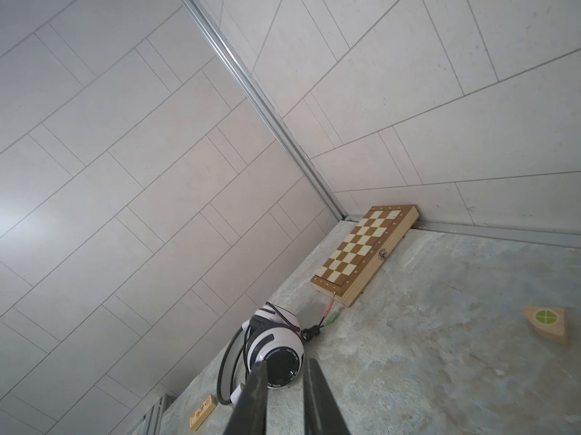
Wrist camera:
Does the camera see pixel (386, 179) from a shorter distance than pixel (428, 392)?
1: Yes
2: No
2: No

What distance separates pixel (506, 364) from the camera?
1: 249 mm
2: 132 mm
1: 249 mm

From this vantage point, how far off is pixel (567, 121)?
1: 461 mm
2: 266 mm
2: 266 mm

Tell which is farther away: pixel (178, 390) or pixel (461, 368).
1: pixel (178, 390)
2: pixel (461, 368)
1: pixel (178, 390)

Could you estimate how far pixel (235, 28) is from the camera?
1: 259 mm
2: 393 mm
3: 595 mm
3: 595 mm

